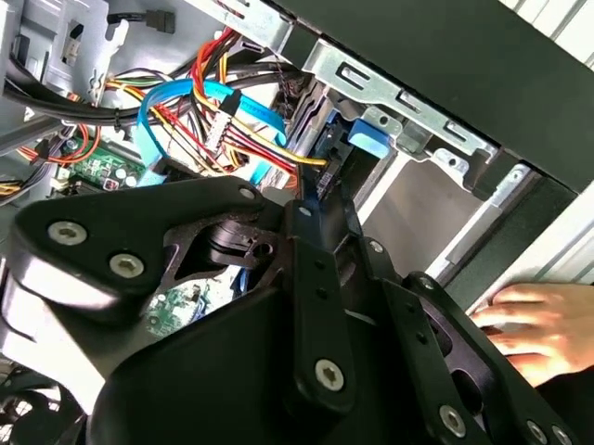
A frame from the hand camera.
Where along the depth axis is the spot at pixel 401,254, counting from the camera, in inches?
~9.5 in.
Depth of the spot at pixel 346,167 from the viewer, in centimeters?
~16.1 cm.
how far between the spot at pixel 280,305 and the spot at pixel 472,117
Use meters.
~0.101 m.
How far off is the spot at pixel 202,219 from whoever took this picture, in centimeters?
~9.3 cm.
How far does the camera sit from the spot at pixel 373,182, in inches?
~6.6 in.
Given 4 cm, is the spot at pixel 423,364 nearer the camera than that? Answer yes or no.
No.
